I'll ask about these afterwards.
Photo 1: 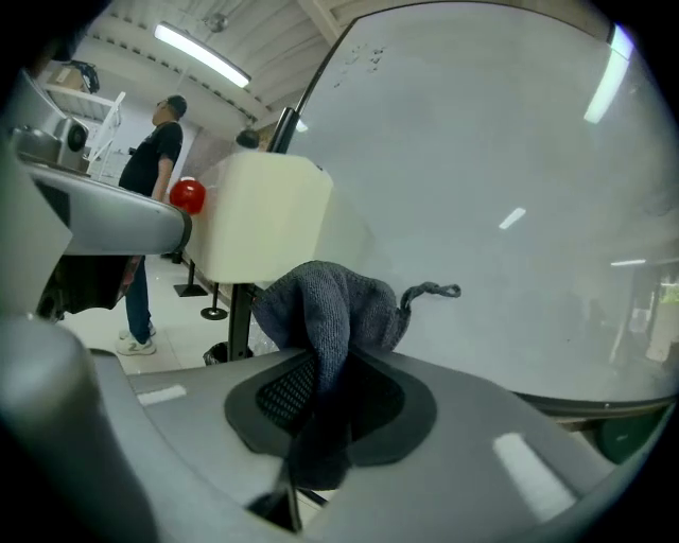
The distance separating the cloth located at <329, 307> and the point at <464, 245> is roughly 142 millimeters.
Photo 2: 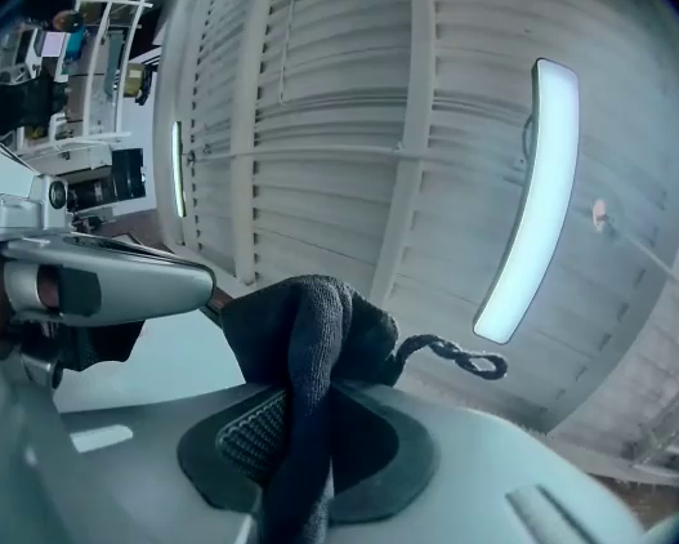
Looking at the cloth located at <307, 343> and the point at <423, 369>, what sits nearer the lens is the cloth located at <307, 343>.
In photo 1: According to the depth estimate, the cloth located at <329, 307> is 93 millimeters from the camera.
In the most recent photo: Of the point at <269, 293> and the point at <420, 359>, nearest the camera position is the point at <269, 293>.
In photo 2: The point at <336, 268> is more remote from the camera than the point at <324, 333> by 1382 millimeters.
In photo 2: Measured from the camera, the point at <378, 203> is 1187 millimeters away.
